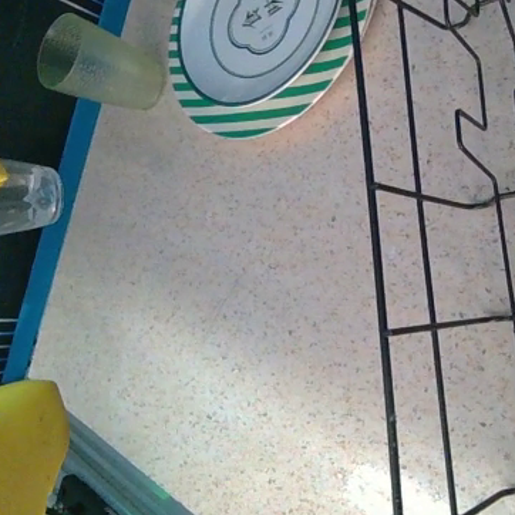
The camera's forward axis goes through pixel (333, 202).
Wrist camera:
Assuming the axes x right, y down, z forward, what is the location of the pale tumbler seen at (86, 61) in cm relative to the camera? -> (-24.4, -13.8, 54.7)
